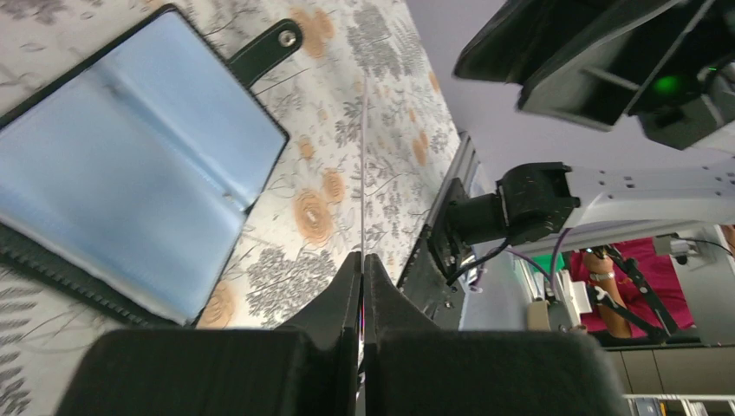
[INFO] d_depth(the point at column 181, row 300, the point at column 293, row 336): 13.0 cm
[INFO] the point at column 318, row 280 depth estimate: 26.0 cm
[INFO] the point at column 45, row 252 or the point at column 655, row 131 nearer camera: the point at column 45, row 252
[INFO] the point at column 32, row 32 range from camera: 14.9 cm
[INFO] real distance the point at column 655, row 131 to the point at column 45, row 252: 38.0 cm
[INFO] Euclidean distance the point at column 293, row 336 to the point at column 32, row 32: 19.2 cm
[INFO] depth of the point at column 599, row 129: 19.3 cm
